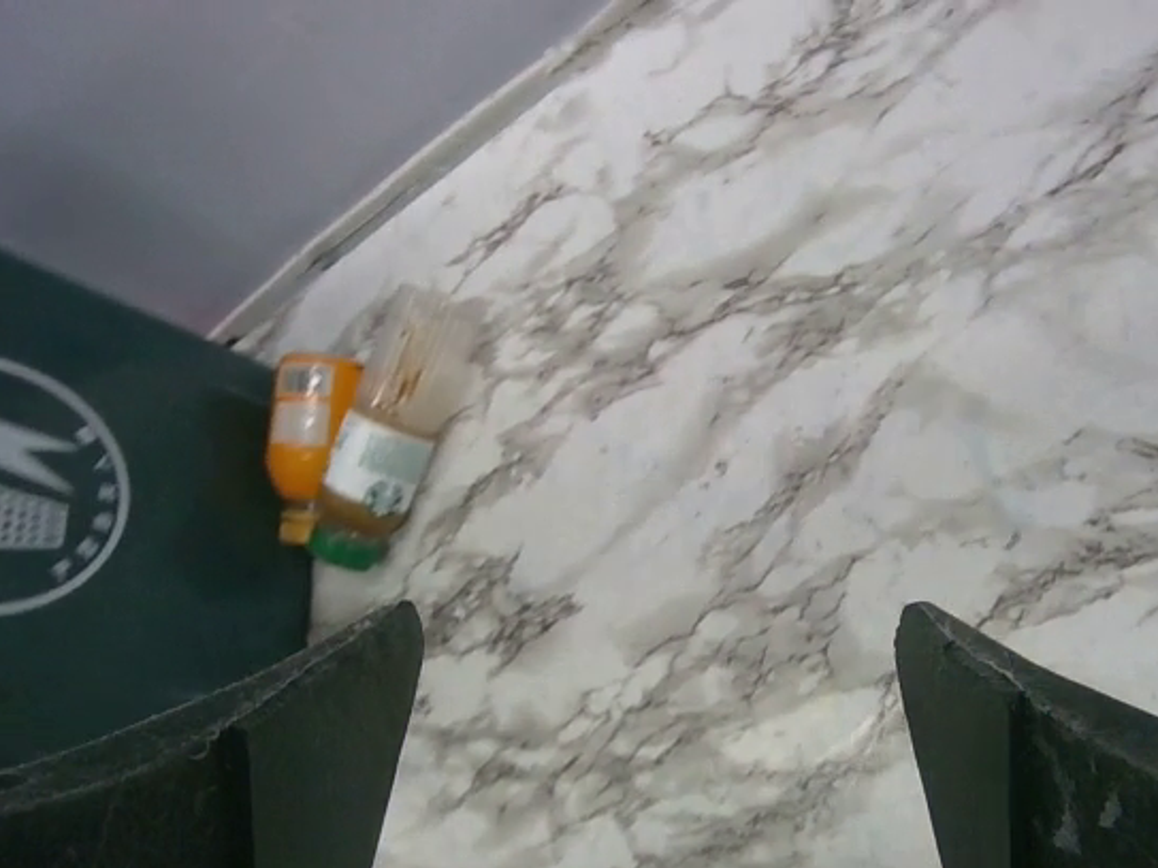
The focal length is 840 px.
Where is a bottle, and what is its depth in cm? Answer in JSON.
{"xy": [416, 367], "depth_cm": 47.7}
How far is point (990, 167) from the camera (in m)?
0.345
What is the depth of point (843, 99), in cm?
39.4
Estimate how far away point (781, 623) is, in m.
0.361
